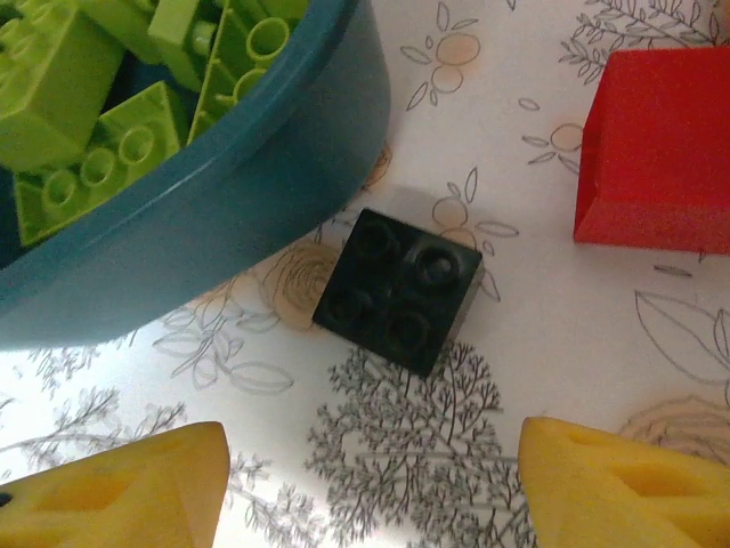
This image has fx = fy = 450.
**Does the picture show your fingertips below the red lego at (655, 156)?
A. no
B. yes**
B

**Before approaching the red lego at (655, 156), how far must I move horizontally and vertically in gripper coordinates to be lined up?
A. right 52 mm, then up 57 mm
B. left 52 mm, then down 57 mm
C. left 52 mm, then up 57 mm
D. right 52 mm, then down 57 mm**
A

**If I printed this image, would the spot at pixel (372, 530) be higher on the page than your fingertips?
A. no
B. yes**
A

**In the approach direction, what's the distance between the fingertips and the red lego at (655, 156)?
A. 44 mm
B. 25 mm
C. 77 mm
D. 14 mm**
D

